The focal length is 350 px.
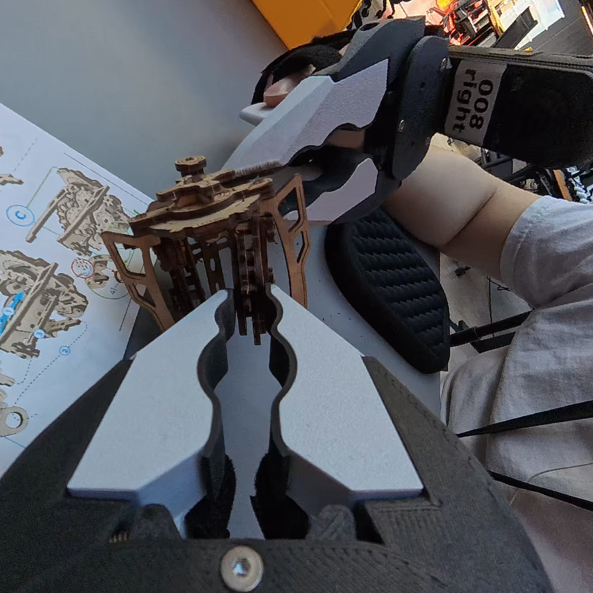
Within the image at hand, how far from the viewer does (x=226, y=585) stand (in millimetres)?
45

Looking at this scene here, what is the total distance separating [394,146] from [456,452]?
0.18 m

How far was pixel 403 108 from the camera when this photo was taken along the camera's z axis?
0.675ft

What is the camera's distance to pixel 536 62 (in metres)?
0.19

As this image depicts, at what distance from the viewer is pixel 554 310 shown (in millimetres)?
387

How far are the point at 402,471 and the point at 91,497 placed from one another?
57 millimetres

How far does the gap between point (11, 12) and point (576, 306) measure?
1.548 feet

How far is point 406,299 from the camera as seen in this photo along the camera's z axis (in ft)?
1.14

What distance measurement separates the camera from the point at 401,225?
438mm

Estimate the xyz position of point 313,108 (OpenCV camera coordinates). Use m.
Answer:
(0.005, -0.080, 0.161)

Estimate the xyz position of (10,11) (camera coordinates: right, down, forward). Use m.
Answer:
(-0.145, -0.142, 0.172)

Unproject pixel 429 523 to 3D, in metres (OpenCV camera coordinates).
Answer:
(0.022, 0.038, 0.060)

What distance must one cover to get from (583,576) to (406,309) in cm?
21.6

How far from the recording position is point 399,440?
0.07 meters

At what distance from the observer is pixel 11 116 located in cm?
15.3

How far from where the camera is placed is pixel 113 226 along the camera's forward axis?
171 mm

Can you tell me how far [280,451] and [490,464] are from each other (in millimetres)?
337

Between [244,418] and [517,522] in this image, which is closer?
[517,522]

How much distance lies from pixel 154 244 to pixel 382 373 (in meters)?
0.09
